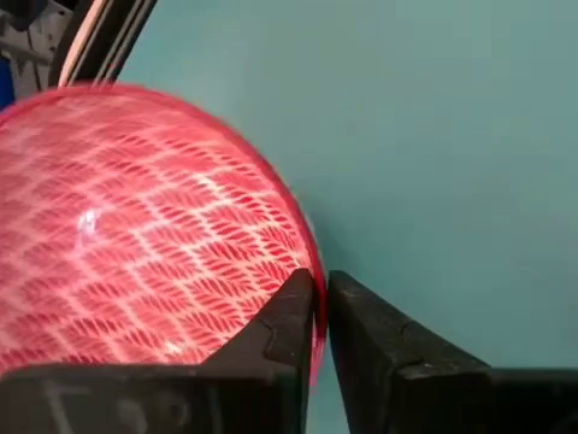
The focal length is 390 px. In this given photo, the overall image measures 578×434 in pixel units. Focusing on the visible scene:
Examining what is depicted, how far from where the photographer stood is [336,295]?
9.4 cm

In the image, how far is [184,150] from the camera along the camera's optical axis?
126 mm

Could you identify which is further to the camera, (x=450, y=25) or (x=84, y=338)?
(x=84, y=338)

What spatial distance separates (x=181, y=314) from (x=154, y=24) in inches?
7.44

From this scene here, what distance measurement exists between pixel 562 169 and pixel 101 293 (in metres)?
0.150

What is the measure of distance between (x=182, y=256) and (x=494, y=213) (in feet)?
0.336

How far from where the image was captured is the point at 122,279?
14.3 cm

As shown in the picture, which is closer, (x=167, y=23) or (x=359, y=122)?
(x=359, y=122)

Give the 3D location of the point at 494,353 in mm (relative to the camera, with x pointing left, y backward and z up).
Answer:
(-53, -99, -35)

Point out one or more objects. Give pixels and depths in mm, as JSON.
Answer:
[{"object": "red patterned bowl", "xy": [112, 229], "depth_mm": 141}]

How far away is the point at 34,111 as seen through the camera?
4.76 inches

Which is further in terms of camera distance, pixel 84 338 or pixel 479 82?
pixel 84 338

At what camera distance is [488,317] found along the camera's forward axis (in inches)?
4.00

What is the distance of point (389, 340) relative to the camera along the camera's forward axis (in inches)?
2.62

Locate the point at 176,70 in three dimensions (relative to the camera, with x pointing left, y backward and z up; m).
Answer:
(0.063, -0.218, 0.082)

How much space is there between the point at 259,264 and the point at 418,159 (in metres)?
0.062

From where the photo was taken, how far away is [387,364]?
64 mm

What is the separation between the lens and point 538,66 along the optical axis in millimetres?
103
